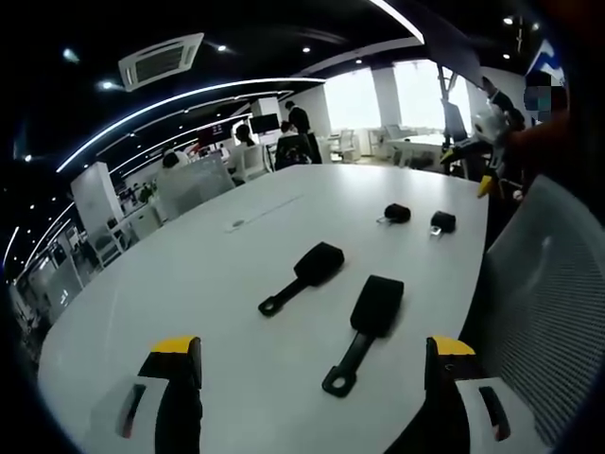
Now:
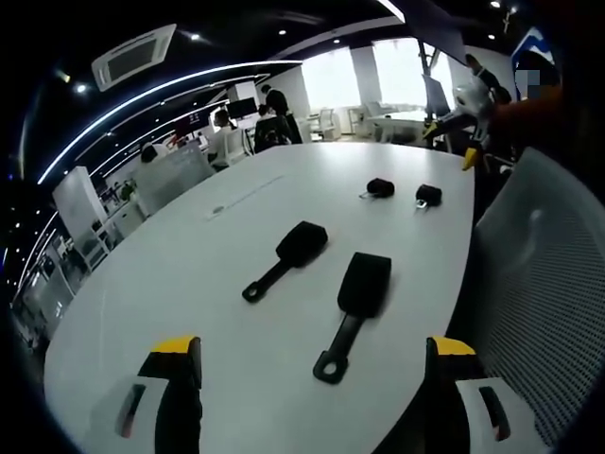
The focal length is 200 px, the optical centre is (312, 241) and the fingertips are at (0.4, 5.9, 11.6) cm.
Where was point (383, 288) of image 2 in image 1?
[394, 309]
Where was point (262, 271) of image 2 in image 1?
[279, 288]
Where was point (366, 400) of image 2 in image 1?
[371, 413]
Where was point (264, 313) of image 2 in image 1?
[278, 327]
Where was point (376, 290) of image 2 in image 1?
[387, 311]
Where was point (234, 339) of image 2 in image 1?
[247, 349]
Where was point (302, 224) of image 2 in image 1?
[321, 245]
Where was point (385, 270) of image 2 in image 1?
[397, 293]
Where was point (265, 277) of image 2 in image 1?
[281, 293]
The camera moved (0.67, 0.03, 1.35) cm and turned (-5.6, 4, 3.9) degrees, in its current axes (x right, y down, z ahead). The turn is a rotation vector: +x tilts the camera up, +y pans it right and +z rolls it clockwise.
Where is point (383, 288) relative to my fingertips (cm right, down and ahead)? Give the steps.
Same point in image 1: (394, 309)
Lens distortion: small
Without the rotation = (394, 309) rotated by (5.6, -4, -3.9) degrees = (380, 281)
Parallax in y = 281 - 288 = -7 px, too small to triangulate
Estimated depth: about 21.4 cm
Right of the camera: about 8.0 cm
Down from the camera: about 5.3 cm
From the fingertips = (right, down, depth) - fingertips = (8.0, 5.3, 21.4) - (0.4, 5.9, 11.6) = (7.6, -0.6, 9.8) cm
If I closed now, would that point be between the fingertips? no
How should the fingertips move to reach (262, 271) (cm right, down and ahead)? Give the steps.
Same point in image 1: (279, 288)
Lens distortion: small
Without the rotation = (279, 288) rotated by (5.6, -4, -3.9) degrees = (268, 271)
Parallax in x = 268 - 262 = 6 px, too small to triangulate
Estimated depth: about 30.5 cm
Right of the camera: about -7.9 cm
Down from the camera: about 4.8 cm
From the fingertips = (right, down, depth) - fingertips = (-7.9, 4.8, 30.5) - (0.4, 5.9, 11.6) = (-8.3, -1.1, 18.9) cm
If I closed now, would that point be between the fingertips? no
